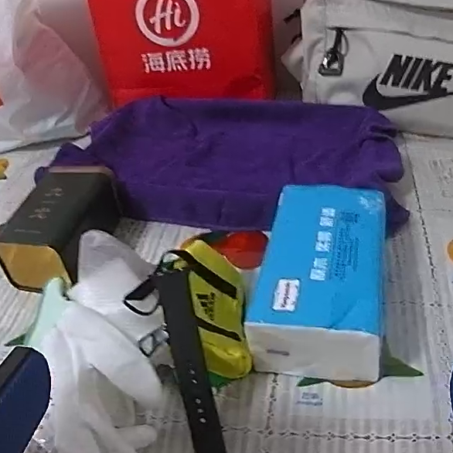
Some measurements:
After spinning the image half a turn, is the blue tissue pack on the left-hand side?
yes
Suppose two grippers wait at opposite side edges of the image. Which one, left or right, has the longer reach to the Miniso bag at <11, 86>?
right
